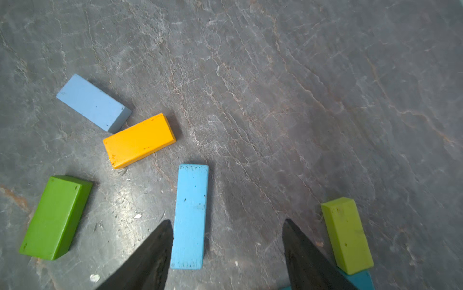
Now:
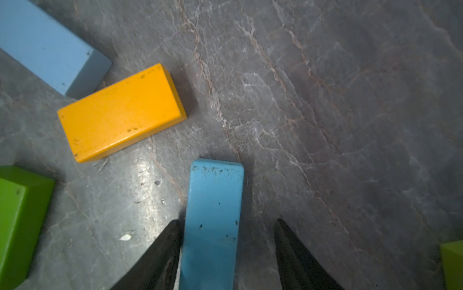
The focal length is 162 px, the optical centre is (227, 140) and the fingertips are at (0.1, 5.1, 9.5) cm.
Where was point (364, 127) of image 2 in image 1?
[274, 141]
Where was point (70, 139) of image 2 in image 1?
[110, 155]
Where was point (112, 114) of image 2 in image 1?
[134, 140]
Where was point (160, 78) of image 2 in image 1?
[162, 121]
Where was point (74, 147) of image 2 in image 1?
[112, 160]
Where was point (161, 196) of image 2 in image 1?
[160, 188]
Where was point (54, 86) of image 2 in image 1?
[102, 126]
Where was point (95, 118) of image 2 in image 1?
[125, 143]
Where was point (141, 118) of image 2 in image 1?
[151, 142]
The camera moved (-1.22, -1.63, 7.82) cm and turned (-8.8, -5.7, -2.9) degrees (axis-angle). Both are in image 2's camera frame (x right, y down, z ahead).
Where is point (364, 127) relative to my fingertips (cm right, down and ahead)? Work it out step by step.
In image 1: (274, 141)
Lens distortion: small
Without the rotation = (274, 141) rotated by (8.8, 5.7, 2.9) degrees = (293, 118)
Parallax in x = 293 - 364 = -71 px
Pixels from centre = 293 - 227 = 66 px
Depth = (focal length * move right - pixels from centre * move ahead) / parallax = (162 * (-1.22) - 66 * 7.82) / (-71) = (-197.64 - 516.12) / (-71) = -713.76 / (-71) = 10.1 cm
Right of the camera = (x - centre x) * depth / focal length = (364 - 227) * 10.1 / 162 = 8.5 cm
Down from the camera = (y - centre y) * depth / focal length = (127 - 140) * 10.1 / 162 = -0.8 cm
From the fingertips = (right, down, depth) - fingertips = (8.5, -0.8, 10.1) - (0.1, 5.1, 9.5) = (8.4, -5.9, 0.6) cm
Is that point where the fingertips would close? no
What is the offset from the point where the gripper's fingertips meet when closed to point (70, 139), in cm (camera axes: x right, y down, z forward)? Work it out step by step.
In image 1: (110, 155)
Lens distortion: small
Without the rotation = (110, 155) rotated by (8.8, 5.7, 2.9) degrees = (133, 125)
Parallax in x = 133 - 70 = 63 px
Pixels from centre = 133 - 227 = -94 px
Depth = (focal length * move right - pixels from centre * move ahead) / parallax = (162 * (-1.22) - (-94) * 7.82) / 63 = (-197.64 - (-735.08)) / 63 = 537.44 / 63 = 8.5 cm
Right of the camera = (x - centre x) * depth / focal length = (70 - 227) * 8.5 / 162 = -8.2 cm
Down from the camera = (y - centre y) * depth / focal length = (139 - 140) * 8.5 / 162 = -0.1 cm
From the fingertips = (right, down, depth) - fingertips = (-8.2, -0.1, 8.5) - (0.1, 5.1, 9.5) = (-8.3, -5.2, -1.0) cm
Is that point where the fingertips would close? no
